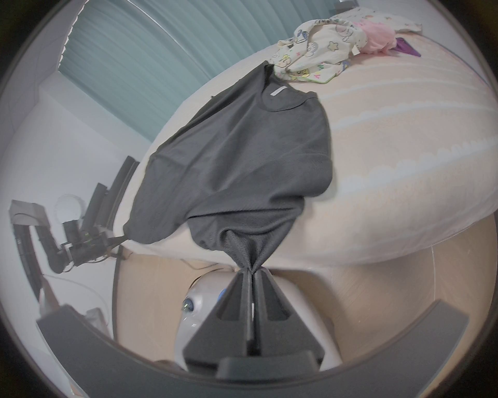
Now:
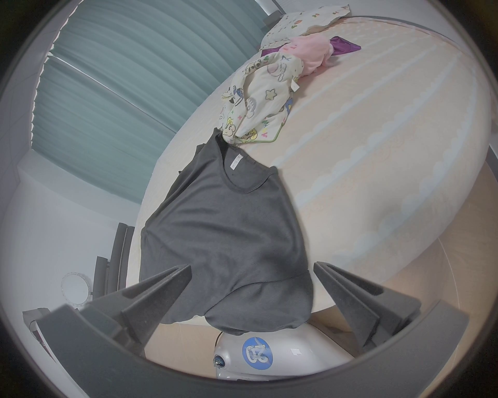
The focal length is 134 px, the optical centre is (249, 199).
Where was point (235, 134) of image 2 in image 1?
[288, 67]
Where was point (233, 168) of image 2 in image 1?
[273, 95]
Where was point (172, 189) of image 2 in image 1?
[199, 112]
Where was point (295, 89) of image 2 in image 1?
[355, 53]
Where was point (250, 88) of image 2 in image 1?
[315, 36]
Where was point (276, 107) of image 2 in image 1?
[334, 58]
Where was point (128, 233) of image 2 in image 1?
[134, 166]
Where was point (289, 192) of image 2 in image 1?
[334, 116]
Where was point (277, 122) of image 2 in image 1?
[332, 70]
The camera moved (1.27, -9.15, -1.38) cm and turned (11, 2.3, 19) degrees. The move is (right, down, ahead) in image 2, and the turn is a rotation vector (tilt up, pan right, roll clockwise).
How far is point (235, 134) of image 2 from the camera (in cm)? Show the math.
Match in image 1: (288, 67)
Lens distortion: too large to triangulate
Depth ≈ 23.9 cm
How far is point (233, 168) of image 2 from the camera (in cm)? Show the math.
Match in image 1: (273, 95)
Lens distortion: too large to triangulate
Depth ≈ 25.7 cm
